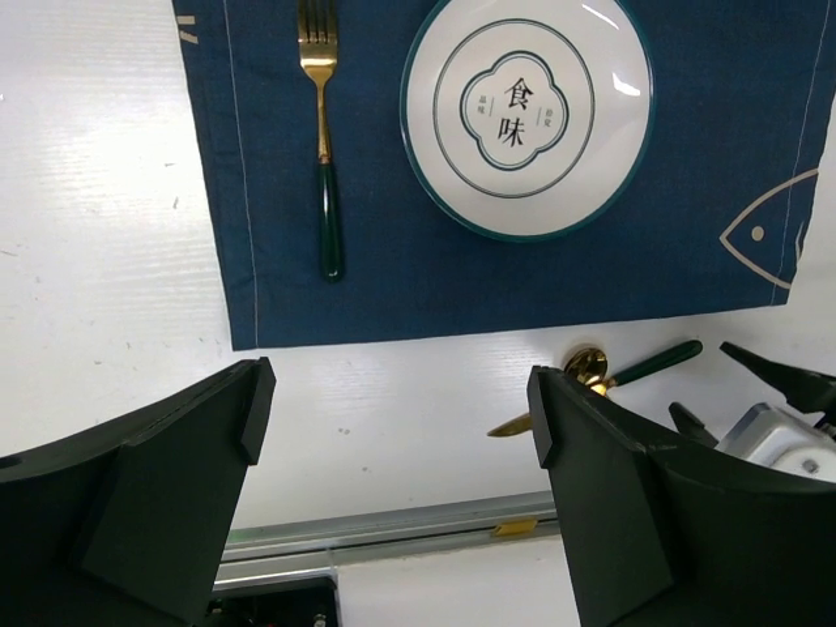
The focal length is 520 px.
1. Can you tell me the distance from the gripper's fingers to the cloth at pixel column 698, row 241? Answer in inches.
around 14.0 inches
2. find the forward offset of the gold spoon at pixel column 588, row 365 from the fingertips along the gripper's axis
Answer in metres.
around 0.160 metres
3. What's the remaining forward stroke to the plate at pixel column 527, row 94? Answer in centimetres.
around 26.4 centimetres
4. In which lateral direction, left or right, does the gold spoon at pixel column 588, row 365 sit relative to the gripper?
right
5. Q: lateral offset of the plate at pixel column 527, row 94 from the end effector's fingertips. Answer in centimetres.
right: 7.9 centimetres
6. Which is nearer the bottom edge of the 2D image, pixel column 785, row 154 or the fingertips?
the fingertips
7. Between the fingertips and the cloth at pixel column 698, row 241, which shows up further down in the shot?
the fingertips
